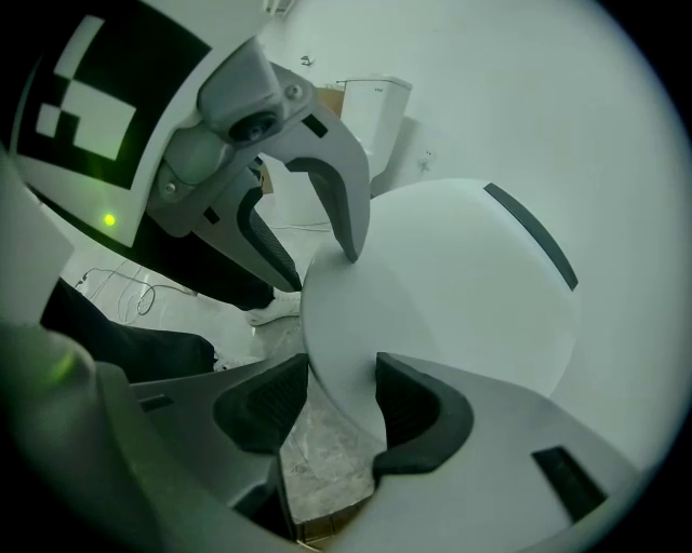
measured distance the surface at x=242, y=185 to the surface at x=305, y=337 ... 0.101 m
depth at the surface at x=321, y=312 ... 0.116 m
line length the surface at x=321, y=312 to the surface at x=324, y=137 ... 0.109 m
depth to the surface at x=279, y=232 ... 0.766 m
the surface at x=305, y=337 camera depth ... 0.109 m
the surface at x=324, y=137 depth estimate ... 0.068 m
